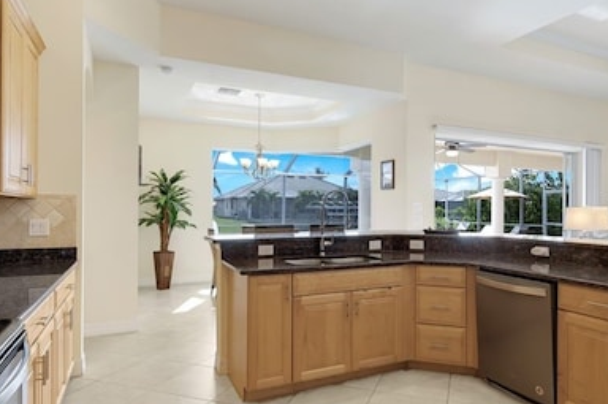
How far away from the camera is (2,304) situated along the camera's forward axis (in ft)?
5.98

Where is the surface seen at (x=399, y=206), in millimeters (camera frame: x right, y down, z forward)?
(1195, 59, 4949)

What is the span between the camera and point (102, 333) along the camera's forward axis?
13.9 feet

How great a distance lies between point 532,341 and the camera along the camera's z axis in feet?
8.22

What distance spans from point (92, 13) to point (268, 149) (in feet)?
15.6

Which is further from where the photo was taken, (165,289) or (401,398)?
(165,289)

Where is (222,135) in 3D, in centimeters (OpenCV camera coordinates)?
(-142, -118, 747)

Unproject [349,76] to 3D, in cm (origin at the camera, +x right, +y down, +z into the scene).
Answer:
(51, -136, 446)

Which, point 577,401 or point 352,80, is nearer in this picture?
point 577,401

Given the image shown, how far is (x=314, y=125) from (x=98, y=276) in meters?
4.38

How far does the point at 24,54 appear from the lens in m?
2.70

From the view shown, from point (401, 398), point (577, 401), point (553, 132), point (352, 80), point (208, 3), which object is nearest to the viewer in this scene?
point (577, 401)

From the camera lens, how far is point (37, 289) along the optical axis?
215cm

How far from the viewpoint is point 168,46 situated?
3.78m

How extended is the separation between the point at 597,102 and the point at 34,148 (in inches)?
282

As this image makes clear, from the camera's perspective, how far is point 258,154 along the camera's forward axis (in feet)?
22.7

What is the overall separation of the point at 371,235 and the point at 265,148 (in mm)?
4435

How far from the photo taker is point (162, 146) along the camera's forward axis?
23.3 feet

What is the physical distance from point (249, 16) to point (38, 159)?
7.05ft

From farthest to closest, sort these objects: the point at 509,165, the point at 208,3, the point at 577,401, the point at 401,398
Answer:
the point at 509,165, the point at 208,3, the point at 401,398, the point at 577,401

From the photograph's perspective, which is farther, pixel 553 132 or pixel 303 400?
pixel 553 132

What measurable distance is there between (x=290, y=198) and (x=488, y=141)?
409cm

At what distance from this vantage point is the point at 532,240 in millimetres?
3119
